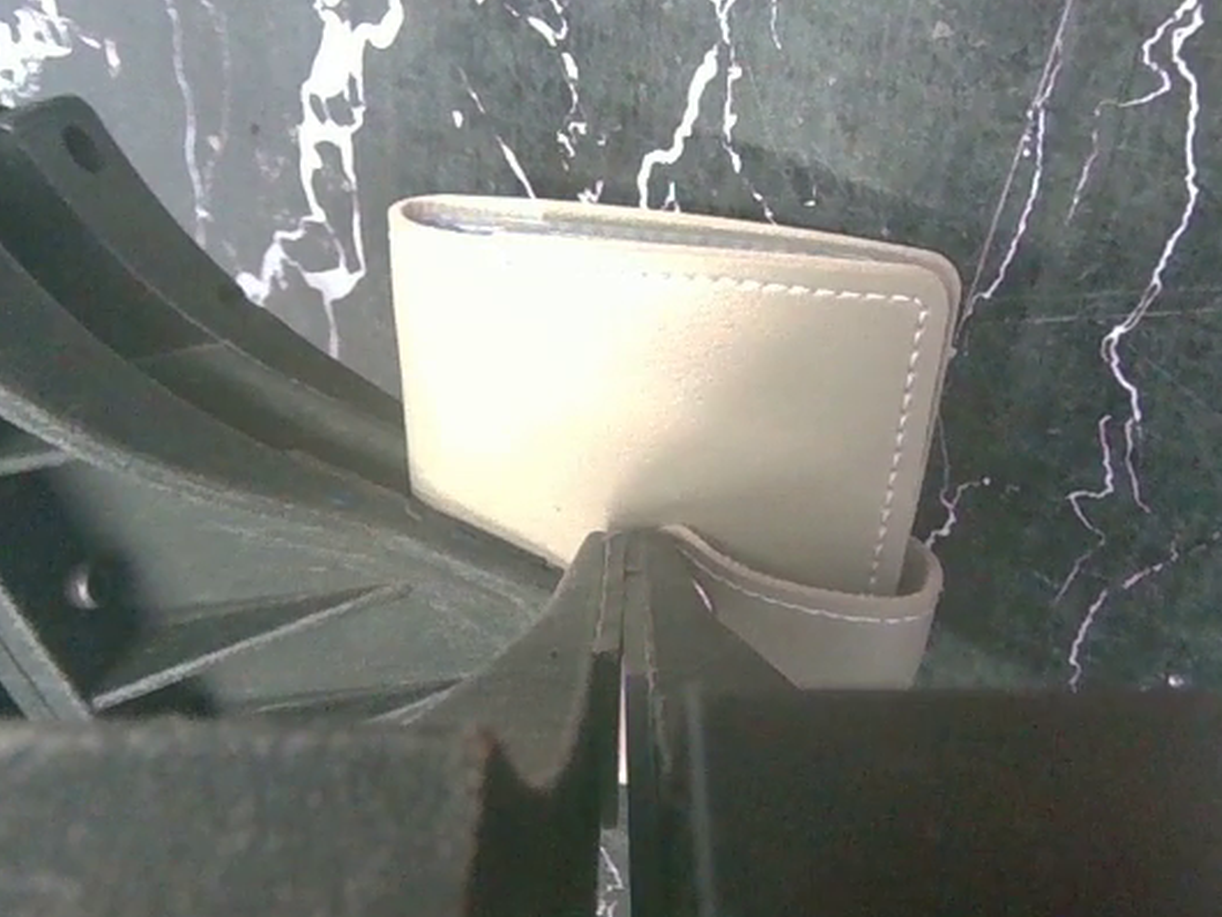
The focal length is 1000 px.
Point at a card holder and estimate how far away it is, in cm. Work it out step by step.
Location: (677, 368)
Endpoints: (408, 416), (923, 466)
Apparent span = √((923 - 408)² + (466 - 416)²) = 517 px
Actual span ≈ 7.2 cm
Distance from the camera = focal length · actual span / apparent span = 1000 · 7.2 / 517 = 13.9 cm
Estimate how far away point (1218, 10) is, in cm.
10.2
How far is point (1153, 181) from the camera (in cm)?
11.1
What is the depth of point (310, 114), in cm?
19.0
